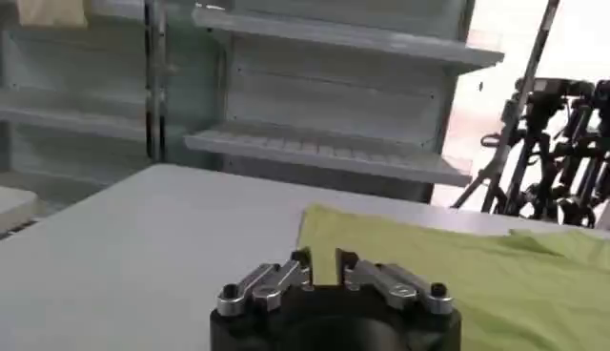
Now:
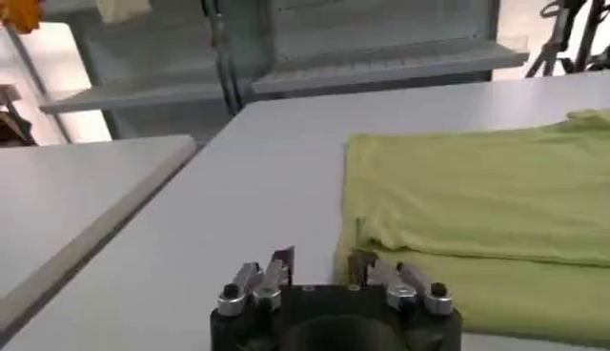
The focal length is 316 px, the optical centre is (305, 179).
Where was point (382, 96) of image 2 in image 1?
[324, 196]
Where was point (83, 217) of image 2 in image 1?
out of view
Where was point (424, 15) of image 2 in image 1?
[379, 115]
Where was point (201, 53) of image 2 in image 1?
[136, 89]
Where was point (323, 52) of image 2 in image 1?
[275, 123]
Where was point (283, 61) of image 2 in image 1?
[231, 121]
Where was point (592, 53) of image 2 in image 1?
[521, 190]
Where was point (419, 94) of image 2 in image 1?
[368, 205]
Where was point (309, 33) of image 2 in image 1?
[264, 101]
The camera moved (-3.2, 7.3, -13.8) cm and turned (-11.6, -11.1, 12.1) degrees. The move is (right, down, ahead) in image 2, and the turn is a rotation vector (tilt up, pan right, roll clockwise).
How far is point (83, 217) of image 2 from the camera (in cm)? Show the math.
Same point in image 1: out of view, so can't triangulate
Depth ≈ 35.8 cm
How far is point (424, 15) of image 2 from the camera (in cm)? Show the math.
Same point in image 1: (379, 115)
Lens distortion: small
Corrected for the turn = (379, 115) rotated by (11.6, 11.1, -12.1) degrees = (430, 14)
Disparity in x = 430 - 424 = 6 px, too small to triangulate
Depth ≈ 125.7 cm
